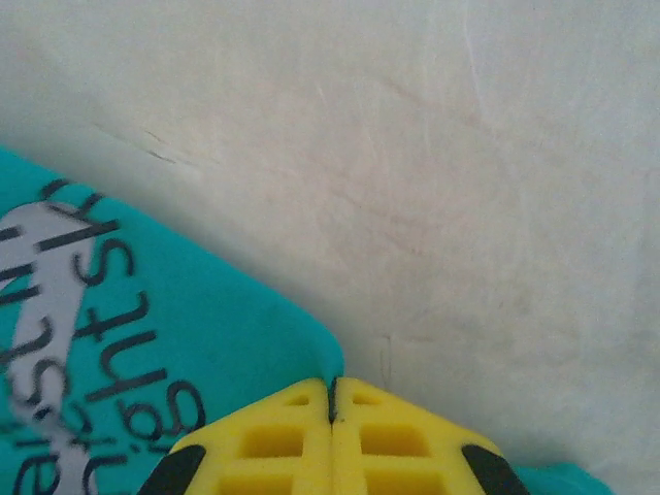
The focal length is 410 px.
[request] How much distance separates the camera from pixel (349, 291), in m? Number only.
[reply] 0.108
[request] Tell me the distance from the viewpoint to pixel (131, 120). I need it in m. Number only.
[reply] 0.114
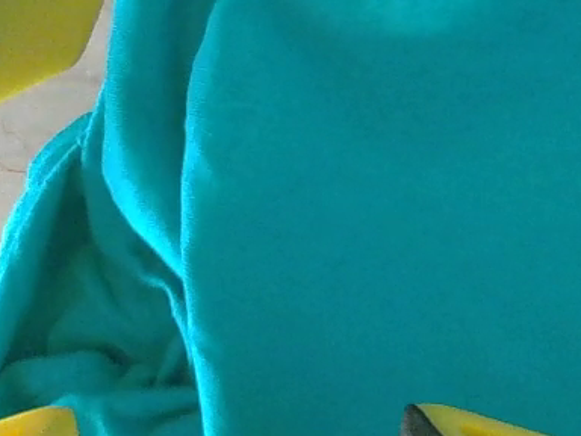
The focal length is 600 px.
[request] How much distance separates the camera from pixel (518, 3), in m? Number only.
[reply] 0.130
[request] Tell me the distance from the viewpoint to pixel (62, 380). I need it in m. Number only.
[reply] 0.155
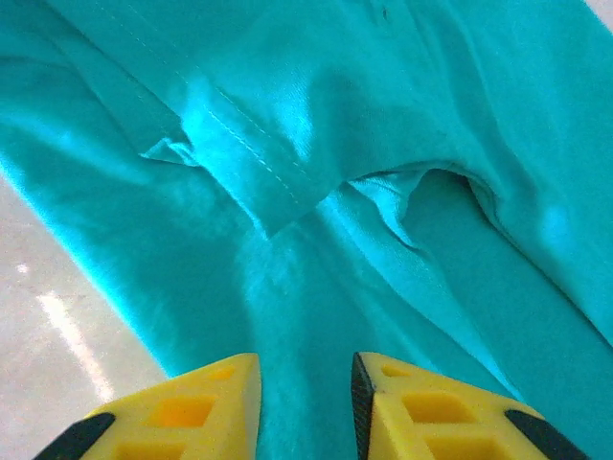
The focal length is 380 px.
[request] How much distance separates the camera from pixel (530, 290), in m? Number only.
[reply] 0.135
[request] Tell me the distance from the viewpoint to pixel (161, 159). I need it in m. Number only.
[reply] 0.124
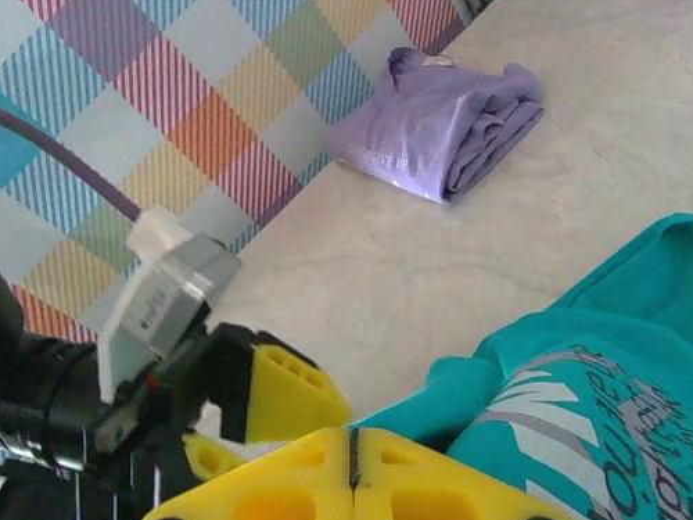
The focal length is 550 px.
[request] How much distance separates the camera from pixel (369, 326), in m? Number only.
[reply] 0.512
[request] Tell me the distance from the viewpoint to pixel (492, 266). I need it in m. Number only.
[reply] 0.470
